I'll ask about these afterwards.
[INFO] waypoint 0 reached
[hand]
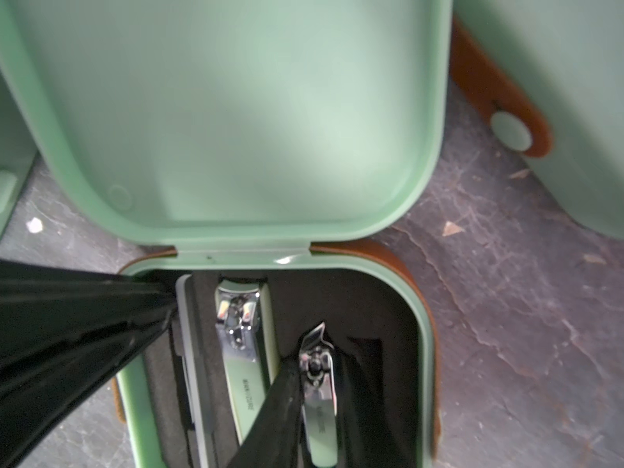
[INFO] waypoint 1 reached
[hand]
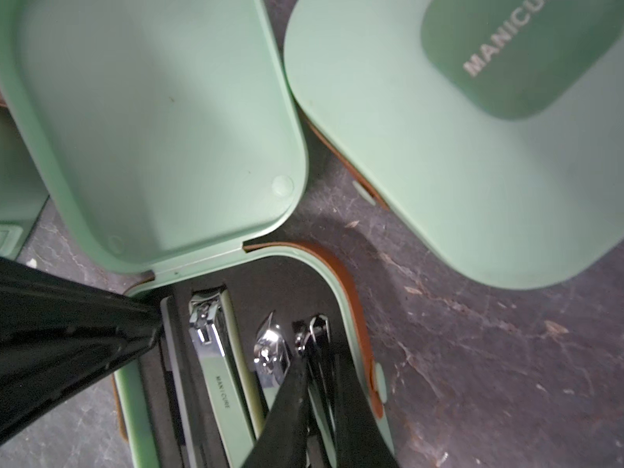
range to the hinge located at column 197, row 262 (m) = 0.109
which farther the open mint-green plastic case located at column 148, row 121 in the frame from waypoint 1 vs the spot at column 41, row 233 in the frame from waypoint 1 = spot at column 41, row 233 in the frame from waypoint 1
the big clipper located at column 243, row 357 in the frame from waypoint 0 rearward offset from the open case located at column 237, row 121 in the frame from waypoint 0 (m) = 0.020
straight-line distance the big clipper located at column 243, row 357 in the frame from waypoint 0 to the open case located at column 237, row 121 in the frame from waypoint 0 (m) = 0.069
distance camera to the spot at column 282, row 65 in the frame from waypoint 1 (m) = 0.085
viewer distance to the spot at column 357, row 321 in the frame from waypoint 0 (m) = 0.089
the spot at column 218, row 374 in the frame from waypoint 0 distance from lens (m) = 0.102
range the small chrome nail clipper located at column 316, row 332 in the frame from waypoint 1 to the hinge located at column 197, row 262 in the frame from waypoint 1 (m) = 0.054
